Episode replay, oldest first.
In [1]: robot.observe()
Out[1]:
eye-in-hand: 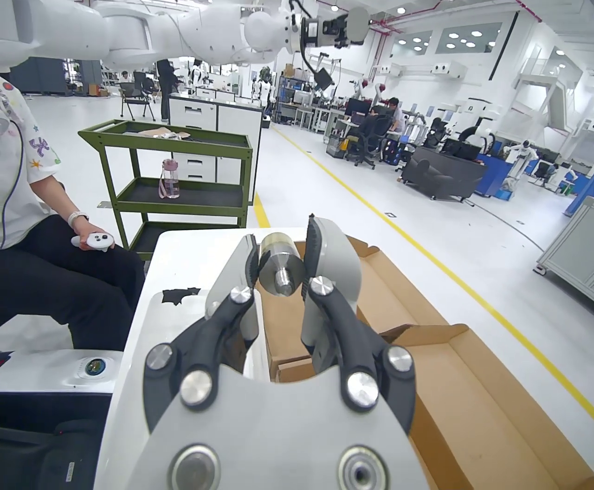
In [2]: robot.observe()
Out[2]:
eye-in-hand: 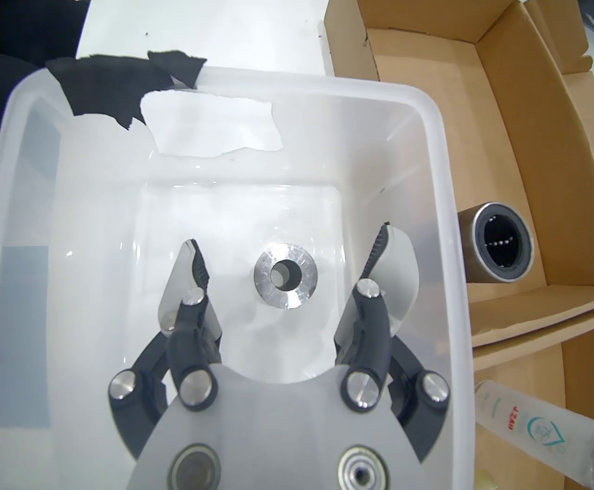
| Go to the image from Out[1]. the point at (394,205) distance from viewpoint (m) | 2.88 |
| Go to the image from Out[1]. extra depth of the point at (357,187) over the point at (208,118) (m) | 1.55 |
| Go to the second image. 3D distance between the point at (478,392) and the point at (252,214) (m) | 0.25 |
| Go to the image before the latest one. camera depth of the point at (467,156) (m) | 3.21 |
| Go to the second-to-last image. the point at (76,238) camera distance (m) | 0.65 |
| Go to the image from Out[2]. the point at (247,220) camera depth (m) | 0.18 |
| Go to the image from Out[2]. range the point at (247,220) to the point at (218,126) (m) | 0.08 |
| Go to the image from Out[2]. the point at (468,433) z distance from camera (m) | 0.08 |
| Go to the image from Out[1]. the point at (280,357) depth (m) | 0.37 |
